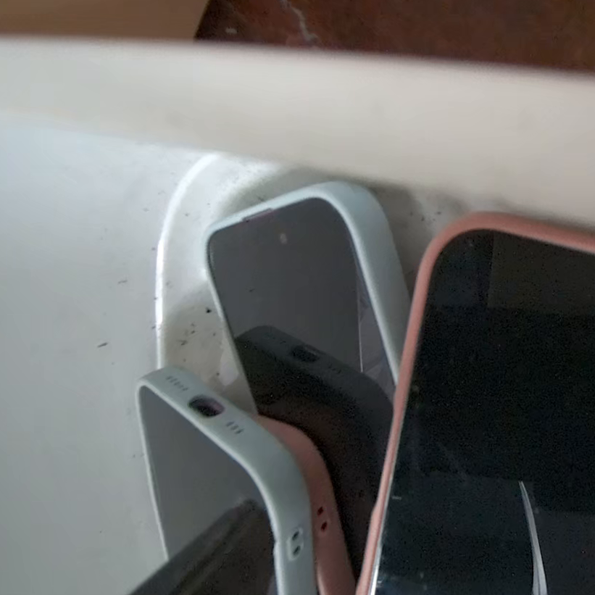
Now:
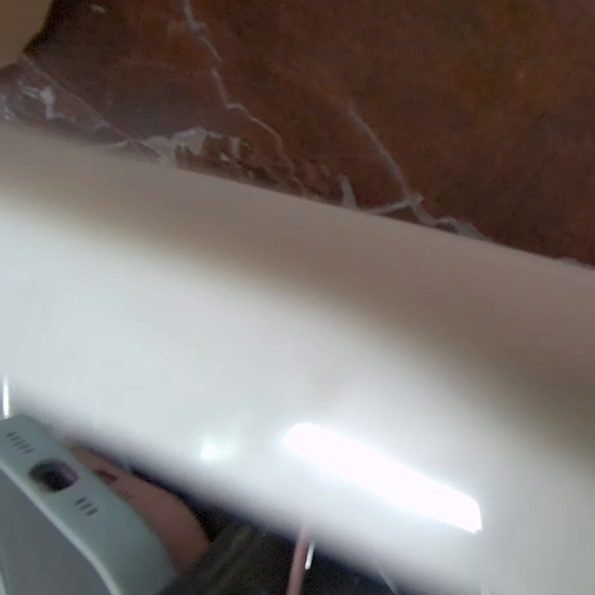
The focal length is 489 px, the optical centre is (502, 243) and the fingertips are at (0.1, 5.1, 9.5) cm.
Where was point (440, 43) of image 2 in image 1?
[510, 32]
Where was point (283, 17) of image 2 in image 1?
[380, 23]
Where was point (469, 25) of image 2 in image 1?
[533, 15]
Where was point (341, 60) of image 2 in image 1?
[427, 53]
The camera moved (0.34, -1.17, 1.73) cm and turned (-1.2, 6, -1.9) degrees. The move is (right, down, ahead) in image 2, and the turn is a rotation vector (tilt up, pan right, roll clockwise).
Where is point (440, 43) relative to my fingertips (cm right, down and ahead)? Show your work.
Same point in image 1: (510, 32)
Lens distortion: small
With the camera's turn undone = (510, 32) rotated by (1.2, -6, 1.9) degrees = (466, 19)
Disparity in x = 466 − 440 = 26 px
Pixels from centre = 466 − 502 = -36 px
Depth = (focal length × move right − pixels from centre × move ahead) ÷ disparity = (489 × 0.34 − (-36) × 1.73) ÷ 26 = (166.26 − (-62.28)) ÷ 26 = 228.54 ÷ 26 = 8.8 cm
Right of the camera ≈ -1.1 cm
Down from the camera ≈ -3.3 cm
Offset = (right, down, depth) − fingertips = (-1.1, -3.3, 8.8) − (0.1, 5.1, 9.5) = (-1.2, -8.4, -0.7) cm
Between the fingers? no
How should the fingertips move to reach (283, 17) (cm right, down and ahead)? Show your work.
Same point in image 1: (380, 23)
Lens distortion: small
With the camera's turn undone = (380, 23) rotated by (1.2, -6, 1.9) degrees = (330, -2)
Disparity in x = 330 − 283 = 47 px
Pixels from centre = 330 − 502 = -172 px
Depth = (focal length × move right − pixels from centre × move ahead) ÷ disparity = (489 × 0.34 − (-172) × 1.73) ÷ 47 = (166.26 − (-297.56)) ÷ 47 = 463.82 ÷ 47 = 9.9 cm
Right of the camera ≈ -4.4 cm
Down from the camera ≈ -4.3 cm
Offset = (right, down, depth) − fingertips = (-4.4, -4.3, 9.9) − (0.1, 5.1, 9.5) = (-4.5, -9.4, 0.4) cm
Between the fingers? no
